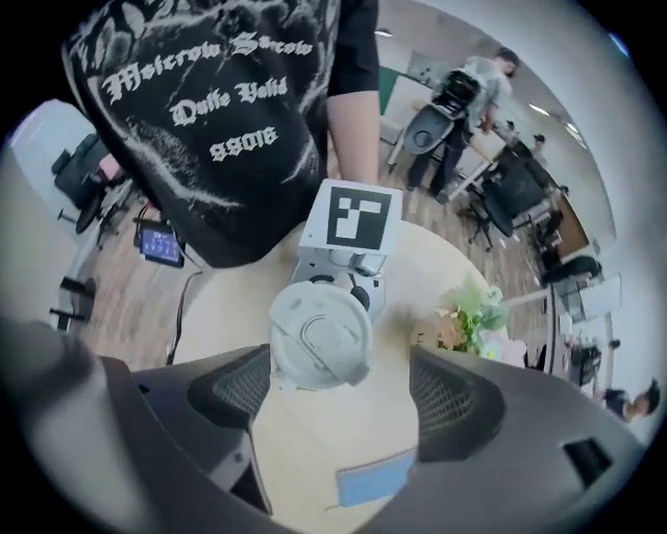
Which is more close to camera, the surface at [422, 380] or the surface at [349, 307]? The surface at [422, 380].
How far away from the viewer does the surface at [387, 365] sit? 295 mm.
what is distance of the surface at [447, 209] to the camera 1693 mm.
